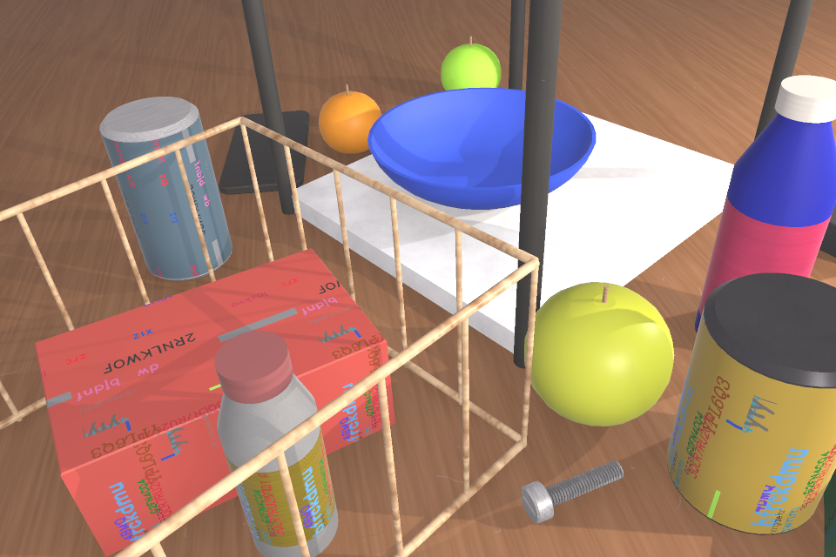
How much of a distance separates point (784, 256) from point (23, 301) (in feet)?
1.682

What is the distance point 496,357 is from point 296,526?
21.4 centimetres

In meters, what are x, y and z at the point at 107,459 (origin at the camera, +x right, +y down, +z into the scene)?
(-0.141, 0.083, 0.324)

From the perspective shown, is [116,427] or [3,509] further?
[3,509]

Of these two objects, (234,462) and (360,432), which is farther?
(360,432)

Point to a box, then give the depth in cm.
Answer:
(169, 392), 35.2 cm

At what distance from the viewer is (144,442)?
1.080 feet

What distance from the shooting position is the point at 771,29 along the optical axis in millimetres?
905

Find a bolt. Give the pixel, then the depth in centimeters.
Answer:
(566, 490), 35.9 centimeters

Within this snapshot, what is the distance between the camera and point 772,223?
0.383 m

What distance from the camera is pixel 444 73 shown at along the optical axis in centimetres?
74.3

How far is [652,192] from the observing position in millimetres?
572

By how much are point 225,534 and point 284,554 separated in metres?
0.039

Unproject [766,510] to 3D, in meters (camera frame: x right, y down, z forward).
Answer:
(0.163, 0.108, 0.332)

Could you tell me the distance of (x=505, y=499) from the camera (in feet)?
1.217

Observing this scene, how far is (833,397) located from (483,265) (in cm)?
25.6

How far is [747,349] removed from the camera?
295 mm

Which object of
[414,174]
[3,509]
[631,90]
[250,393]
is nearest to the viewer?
[250,393]

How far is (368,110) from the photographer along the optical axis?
25.80 inches
